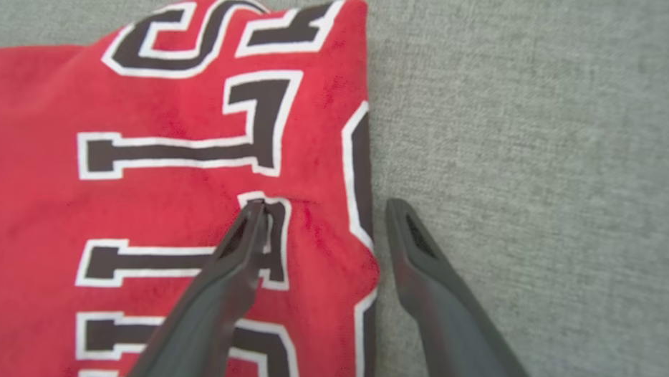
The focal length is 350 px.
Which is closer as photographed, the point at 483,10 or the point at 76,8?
the point at 483,10

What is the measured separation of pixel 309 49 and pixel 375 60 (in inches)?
1.11

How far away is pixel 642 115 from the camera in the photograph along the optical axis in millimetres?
95

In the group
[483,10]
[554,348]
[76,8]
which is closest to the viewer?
[554,348]

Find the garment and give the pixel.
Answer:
(67, 176)

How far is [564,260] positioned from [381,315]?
48 millimetres

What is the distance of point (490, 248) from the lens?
0.09 meters

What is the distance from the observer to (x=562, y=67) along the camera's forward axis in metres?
0.10

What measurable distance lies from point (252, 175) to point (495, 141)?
0.222ft

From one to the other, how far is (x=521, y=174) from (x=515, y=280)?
2.8 centimetres

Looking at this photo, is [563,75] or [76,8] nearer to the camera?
[563,75]

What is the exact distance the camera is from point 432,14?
0.366 ft

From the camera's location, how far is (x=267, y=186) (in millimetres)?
95

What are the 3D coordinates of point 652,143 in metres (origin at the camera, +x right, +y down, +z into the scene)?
(0.082, -0.012, 0.093)

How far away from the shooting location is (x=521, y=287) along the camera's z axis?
0.09 m

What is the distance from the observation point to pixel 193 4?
10.0 cm

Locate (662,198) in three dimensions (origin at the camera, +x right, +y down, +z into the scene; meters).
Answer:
(0.081, 0.003, 0.090)

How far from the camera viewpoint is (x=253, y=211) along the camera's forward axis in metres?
0.09
